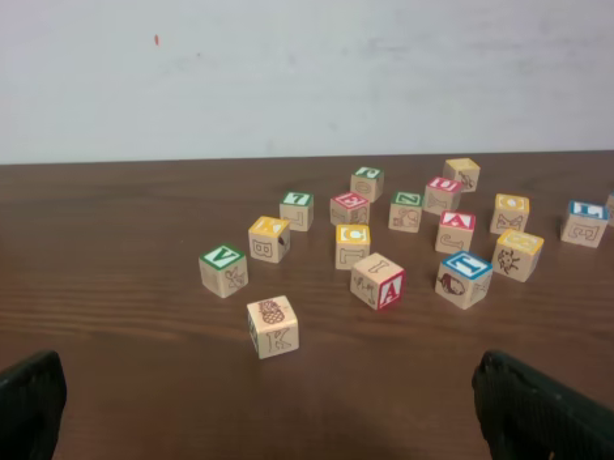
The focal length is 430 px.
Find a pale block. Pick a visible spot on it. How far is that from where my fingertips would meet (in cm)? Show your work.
Where the fingertips would meet: pixel (261, 375), depth ≈ 9.5 cm
Pale block: pixel (272, 326), depth ≈ 29.2 cm
Ahead = object depth − fingertip depth = 29.2 − 9.5 = 19.7 cm
Right of the fingertips ≈ 0.6 cm
Down from the fingertips ≈ 3.5 cm
Straight-line distance = √(ahead² + right² + down²) = √(19.7² + 0.6² + 3.5²) = 20.0 cm
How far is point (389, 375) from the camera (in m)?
0.288
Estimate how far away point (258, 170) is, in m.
0.585
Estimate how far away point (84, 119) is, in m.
0.616
